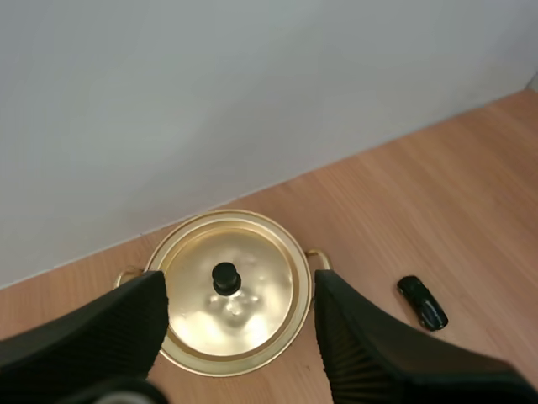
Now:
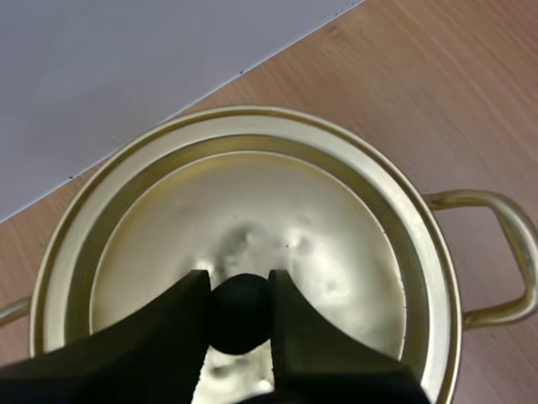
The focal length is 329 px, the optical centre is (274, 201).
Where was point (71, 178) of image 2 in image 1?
[140, 235]
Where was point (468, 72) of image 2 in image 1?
[347, 212]
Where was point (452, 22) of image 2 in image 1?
[342, 189]
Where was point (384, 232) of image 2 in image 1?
[282, 262]
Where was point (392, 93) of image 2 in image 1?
[309, 217]
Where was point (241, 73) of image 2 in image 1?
[237, 198]
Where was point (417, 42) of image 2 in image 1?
[324, 196]
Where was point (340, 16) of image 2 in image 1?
[289, 179]
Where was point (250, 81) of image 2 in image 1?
[241, 202]
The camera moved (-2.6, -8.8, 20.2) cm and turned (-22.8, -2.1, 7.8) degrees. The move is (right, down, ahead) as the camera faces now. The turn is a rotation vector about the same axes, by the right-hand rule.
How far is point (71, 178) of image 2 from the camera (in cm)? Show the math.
In image 1: (140, 235)
Lens distortion: small
Without the rotation = (140, 235) rotated by (22.8, 2.1, -7.8) degrees = (147, 120)
Parallax in x = 147 − 71 = 76 px
Pixels from centre = 147 − 274 = -127 px
Depth = (focal length × move right − pixels from centre × move ahead) ÷ parallax = (329 × (-2.6) − (-127) × 20.2) ÷ 76 = (-855.4 − (-2565.4)) ÷ 76 = 1710 ÷ 76 = 22.5 cm
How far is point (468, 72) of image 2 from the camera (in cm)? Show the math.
In image 1: (347, 212)
Lens distortion: small
Without the rotation = (347, 212) rotated by (22.8, 2.1, -7.8) degrees = (357, 63)
Parallax in x = 357 − 468 = -111 px
Pixels from centre = 357 − 274 = 83 px
Depth = (focal length × move right − pixels from centre × move ahead) ÷ parallax = (329 × (-2.6) − 83 × 20.2) ÷ (-111) = (-855.4 − 1676.6) ÷ (-111) = -2532 ÷ (-111) = 22.8 cm
